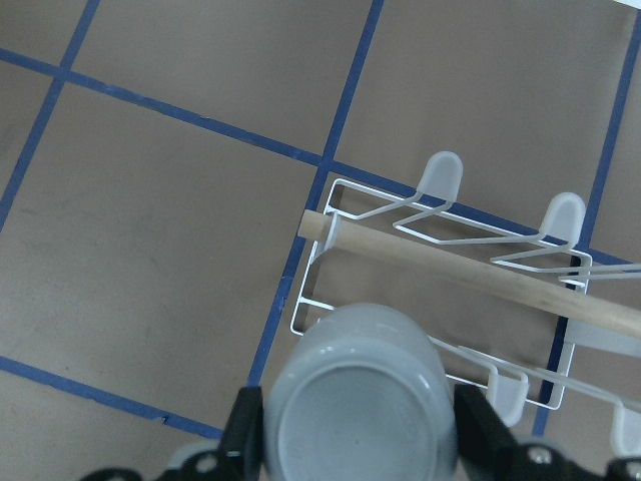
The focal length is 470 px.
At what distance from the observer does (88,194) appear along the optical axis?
0.383 meters

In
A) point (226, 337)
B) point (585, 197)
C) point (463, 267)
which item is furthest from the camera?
point (585, 197)

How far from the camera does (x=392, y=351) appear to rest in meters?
0.140

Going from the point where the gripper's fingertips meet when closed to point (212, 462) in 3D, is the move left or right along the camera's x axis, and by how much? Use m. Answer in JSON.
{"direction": "left", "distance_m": 0.037}

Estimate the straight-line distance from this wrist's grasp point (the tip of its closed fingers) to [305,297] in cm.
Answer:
22.4

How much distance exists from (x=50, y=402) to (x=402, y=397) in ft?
1.111

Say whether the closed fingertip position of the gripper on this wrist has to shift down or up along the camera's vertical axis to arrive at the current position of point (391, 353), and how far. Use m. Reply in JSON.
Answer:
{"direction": "up", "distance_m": 0.024}

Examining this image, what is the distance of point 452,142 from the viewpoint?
40.5cm

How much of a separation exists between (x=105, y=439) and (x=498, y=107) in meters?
0.427

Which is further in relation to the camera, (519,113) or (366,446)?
(519,113)

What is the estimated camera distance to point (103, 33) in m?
0.399

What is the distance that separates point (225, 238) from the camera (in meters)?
0.386

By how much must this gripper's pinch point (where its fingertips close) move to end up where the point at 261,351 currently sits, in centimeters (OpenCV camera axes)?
(-6.1, 3.2, 21.8)

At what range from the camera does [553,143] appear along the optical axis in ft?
1.343

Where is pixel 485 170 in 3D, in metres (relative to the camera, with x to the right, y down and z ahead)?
(0.141, -0.060, 0.403)

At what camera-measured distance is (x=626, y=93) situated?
1.372ft

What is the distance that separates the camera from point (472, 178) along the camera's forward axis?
1.318ft

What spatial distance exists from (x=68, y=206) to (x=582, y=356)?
1.457 ft

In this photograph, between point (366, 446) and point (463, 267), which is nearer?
point (366, 446)

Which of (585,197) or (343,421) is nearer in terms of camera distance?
(343,421)

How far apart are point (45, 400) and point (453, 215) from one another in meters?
0.360

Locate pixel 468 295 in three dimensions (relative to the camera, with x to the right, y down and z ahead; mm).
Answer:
(122, 46, 391)

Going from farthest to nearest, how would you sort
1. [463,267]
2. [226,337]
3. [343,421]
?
[226,337]
[463,267]
[343,421]

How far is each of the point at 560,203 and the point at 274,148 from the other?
9.19 inches

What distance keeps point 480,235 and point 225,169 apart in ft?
0.730

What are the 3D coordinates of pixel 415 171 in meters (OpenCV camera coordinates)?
(0.079, -0.059, 0.400)

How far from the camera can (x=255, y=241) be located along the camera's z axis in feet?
1.269
